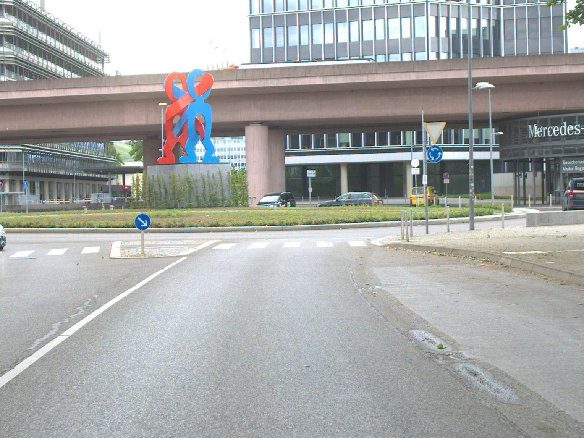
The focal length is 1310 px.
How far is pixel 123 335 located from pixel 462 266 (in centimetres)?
1344

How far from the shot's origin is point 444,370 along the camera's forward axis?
38.7ft

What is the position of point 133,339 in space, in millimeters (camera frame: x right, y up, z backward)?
(-1707, -1291, -14112)

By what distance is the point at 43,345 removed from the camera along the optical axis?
44.2 ft

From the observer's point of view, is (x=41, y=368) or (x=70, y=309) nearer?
(x=41, y=368)

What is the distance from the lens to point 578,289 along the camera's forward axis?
67.3 feet

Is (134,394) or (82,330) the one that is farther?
(82,330)

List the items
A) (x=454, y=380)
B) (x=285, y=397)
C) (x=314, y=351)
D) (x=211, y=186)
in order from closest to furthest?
1. (x=285, y=397)
2. (x=454, y=380)
3. (x=314, y=351)
4. (x=211, y=186)

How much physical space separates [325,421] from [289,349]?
4.32 m

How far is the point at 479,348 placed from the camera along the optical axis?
13294 millimetres

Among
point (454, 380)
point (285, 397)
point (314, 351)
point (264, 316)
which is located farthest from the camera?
point (264, 316)

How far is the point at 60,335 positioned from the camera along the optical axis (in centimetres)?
1461

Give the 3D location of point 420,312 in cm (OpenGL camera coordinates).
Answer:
(172, -124, -1754)

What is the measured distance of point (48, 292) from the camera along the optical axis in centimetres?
2168

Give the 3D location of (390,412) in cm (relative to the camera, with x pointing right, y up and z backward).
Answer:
(71, -139, -945)

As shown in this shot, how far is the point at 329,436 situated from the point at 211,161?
2379 inches

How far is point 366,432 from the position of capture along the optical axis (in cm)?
867

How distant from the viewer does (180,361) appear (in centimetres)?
1225

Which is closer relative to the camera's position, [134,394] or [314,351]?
[134,394]

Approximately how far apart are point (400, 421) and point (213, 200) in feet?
194

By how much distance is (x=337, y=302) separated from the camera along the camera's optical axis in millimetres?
19284

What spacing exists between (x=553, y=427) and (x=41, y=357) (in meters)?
5.44

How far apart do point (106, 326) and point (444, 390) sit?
5.94 metres
